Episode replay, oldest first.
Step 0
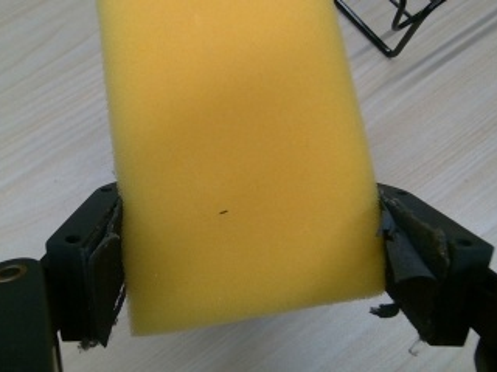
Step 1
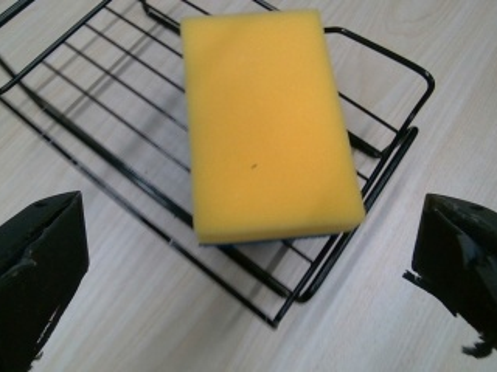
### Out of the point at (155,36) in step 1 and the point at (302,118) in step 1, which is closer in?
I'd say the point at (302,118) in step 1.

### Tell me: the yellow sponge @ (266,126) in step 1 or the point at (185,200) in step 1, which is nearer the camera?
Closer: the yellow sponge @ (266,126) in step 1

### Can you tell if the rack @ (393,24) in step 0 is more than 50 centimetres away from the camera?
no

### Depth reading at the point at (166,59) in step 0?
I'd say 9.0 centimetres.

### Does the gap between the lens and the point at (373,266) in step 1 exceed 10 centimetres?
yes

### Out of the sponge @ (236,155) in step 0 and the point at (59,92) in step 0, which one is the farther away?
That's the point at (59,92) in step 0.

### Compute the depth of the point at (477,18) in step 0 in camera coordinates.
Around 24.0 centimetres.

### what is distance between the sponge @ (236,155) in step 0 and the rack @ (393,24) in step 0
Approximately 20.2 centimetres.

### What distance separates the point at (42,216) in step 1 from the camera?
7.1 centimetres, roughly.

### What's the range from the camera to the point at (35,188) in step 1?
Somewhere near 19.5 centimetres.

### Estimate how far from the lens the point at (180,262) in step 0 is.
Somewhere near 8.4 centimetres.

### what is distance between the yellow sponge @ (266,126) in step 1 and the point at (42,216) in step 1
Somewhere around 10.3 centimetres.

